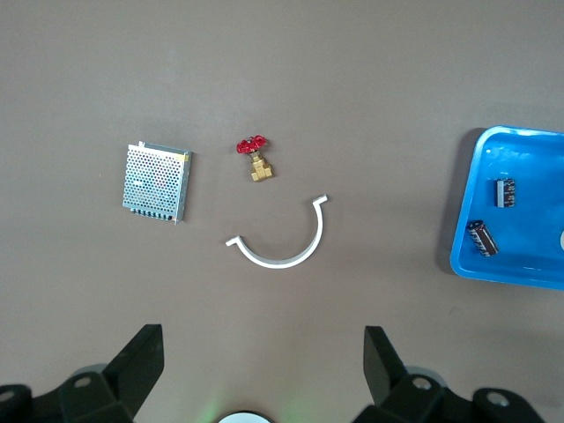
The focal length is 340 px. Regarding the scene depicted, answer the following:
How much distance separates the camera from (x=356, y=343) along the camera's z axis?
2.193 feet

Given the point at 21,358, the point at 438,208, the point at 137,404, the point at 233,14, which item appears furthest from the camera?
the point at 21,358

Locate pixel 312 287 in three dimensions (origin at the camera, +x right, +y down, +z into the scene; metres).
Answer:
(0.052, 0.138, 0.651)

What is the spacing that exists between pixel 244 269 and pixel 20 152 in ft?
1.536

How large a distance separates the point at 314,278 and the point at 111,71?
51.9cm

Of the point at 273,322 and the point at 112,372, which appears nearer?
the point at 112,372

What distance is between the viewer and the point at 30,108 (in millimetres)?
612

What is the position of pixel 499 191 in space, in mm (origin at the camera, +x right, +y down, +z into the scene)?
(366, -40, 579)

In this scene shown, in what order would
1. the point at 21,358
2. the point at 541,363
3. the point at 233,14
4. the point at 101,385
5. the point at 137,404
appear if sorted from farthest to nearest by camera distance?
the point at 21,358, the point at 541,363, the point at 233,14, the point at 137,404, the point at 101,385

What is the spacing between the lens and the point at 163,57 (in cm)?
58.5

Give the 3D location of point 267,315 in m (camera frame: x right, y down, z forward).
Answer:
(-0.034, 0.196, 0.666)

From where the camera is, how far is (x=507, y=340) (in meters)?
0.654

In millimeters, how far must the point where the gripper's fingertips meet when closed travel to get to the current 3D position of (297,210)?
467

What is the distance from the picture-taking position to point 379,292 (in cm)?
64.7

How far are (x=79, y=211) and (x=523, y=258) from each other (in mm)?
833

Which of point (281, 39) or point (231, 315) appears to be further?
point (231, 315)

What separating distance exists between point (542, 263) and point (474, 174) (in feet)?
0.755

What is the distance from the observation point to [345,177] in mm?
609

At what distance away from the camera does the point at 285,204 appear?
0.623 metres

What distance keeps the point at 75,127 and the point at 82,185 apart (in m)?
0.106

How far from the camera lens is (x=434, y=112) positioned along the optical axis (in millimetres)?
581

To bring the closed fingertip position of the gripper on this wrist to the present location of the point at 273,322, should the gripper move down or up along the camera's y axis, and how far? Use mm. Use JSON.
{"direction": "down", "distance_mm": 149}

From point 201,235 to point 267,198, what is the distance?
14.4 cm

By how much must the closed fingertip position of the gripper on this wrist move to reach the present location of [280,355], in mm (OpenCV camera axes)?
(2, 218, 517)

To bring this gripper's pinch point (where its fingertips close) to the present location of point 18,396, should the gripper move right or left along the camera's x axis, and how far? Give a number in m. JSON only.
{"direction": "left", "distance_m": 0.065}

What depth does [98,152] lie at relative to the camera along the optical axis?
2.039 feet

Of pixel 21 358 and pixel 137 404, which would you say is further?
pixel 21 358
